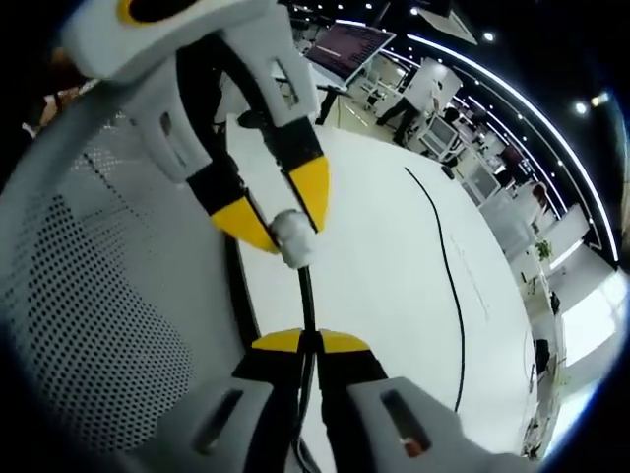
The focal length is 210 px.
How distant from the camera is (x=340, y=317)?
0.874 ft

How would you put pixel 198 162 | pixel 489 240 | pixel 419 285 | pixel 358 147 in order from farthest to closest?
pixel 489 240
pixel 358 147
pixel 419 285
pixel 198 162

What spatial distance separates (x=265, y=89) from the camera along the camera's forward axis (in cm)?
6.7

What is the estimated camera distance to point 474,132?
2.405 m

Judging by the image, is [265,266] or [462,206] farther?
[462,206]

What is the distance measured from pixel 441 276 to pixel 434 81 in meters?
3.797

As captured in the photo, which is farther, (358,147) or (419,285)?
(358,147)

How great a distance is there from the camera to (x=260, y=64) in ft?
0.195

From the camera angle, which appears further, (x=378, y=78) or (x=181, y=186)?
(x=378, y=78)

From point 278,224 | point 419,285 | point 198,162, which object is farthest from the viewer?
point 419,285

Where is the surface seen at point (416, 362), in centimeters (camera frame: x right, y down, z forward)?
(16.5, 20.0, 26.5)

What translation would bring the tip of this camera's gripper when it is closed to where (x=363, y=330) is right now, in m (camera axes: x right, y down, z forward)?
(0.064, 0.067, 0.142)

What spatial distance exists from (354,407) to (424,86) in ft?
13.491

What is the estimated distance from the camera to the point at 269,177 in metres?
0.364

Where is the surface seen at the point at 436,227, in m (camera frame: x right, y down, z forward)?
(0.344, -0.034, 0.519)

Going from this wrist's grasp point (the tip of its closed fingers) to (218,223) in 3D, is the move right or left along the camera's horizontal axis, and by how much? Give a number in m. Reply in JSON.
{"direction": "left", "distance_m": 0.050}

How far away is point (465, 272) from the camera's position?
462 mm

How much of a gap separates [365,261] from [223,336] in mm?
244

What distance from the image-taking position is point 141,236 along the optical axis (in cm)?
21.1

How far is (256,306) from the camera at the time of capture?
233mm

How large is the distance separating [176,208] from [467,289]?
0.649 m

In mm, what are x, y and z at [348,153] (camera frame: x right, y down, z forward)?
(94, -240, 542)

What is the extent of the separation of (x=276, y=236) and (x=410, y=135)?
13.496ft

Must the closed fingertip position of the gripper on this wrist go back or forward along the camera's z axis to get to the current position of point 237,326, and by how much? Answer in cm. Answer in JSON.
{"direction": "forward", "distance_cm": 8.9}

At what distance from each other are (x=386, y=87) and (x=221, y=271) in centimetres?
504.2

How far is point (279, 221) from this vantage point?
10.3cm

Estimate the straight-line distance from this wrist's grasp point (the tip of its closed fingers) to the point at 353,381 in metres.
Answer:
0.066
